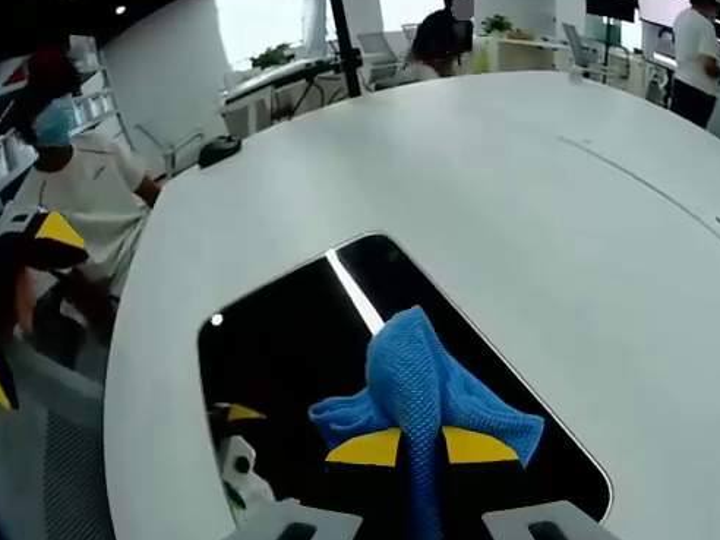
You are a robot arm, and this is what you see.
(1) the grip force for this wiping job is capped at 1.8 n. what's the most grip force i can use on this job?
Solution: you can use up to 1.8 n.
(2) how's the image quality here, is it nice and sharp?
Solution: not really, it's a bit soft and has a wide-angle bend to it, though the main things are still easy to make out.
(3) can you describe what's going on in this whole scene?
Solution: a gripper with black and yellow tips is holding a blue cloth over a shiny black panel on a white table. someone in a mask and a white shirt sits on the left, and there are other people in the background. it looks like a bright office with chairs, desks and some plants.
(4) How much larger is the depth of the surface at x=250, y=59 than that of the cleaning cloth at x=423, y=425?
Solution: 209.0 centimetres
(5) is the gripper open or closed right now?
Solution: it's closed around a bunched-up blue cloth, with the fabric keeping the tips apart.
